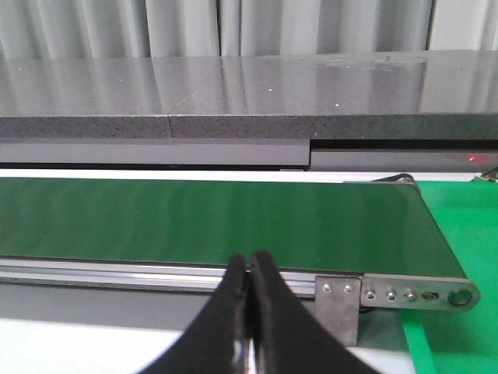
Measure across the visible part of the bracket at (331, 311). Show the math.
Real size: about 3.2 cm
Opposite edges: (315, 311), (358, 311)
Size in pixels = 358 - 315 = 43 px
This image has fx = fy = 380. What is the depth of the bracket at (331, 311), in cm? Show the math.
Distance from the camera = focal length * real size / size in pixels = 380 * 3.2 / 43 = 28.3 cm
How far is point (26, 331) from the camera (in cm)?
34.2
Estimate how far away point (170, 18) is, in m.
1.070
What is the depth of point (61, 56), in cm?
112.9
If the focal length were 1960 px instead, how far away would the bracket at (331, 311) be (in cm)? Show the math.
Distance from the camera = focal length * real size / size in pixels = 1960 * 3.2 / 43 = 145.9 cm
